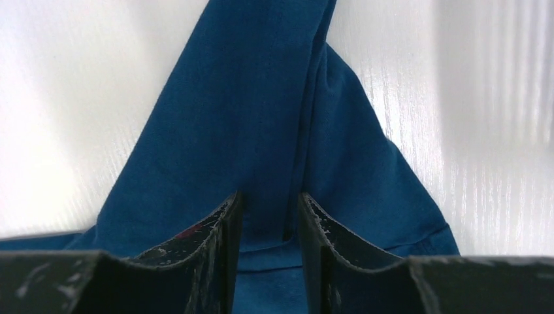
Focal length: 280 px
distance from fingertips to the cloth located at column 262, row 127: 1.5in
